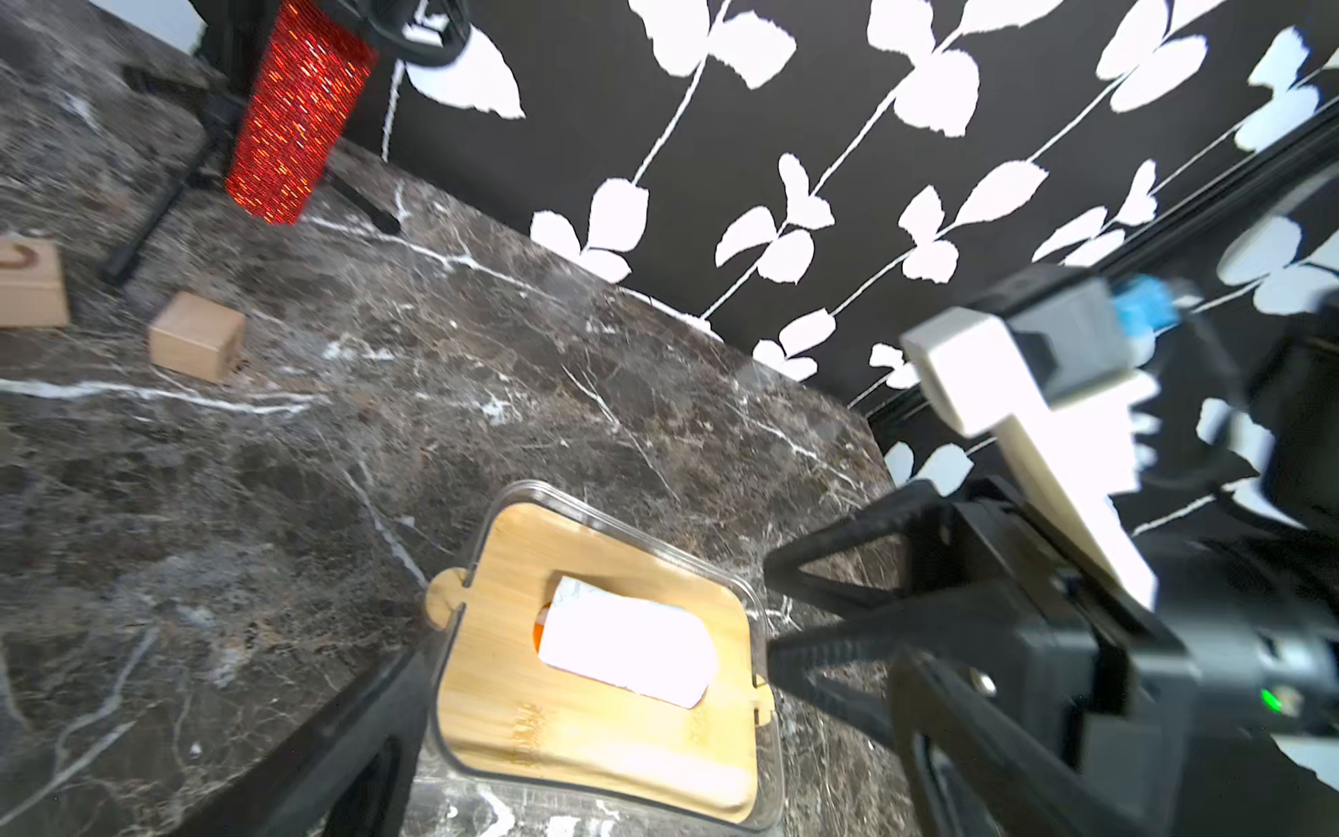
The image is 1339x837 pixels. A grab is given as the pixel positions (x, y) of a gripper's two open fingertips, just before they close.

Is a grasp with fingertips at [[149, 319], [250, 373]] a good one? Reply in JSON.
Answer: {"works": true}

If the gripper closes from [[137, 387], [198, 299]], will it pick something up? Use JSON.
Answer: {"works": true}

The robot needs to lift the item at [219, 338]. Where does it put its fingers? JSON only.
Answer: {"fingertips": [[139, 330], [255, 366]]}

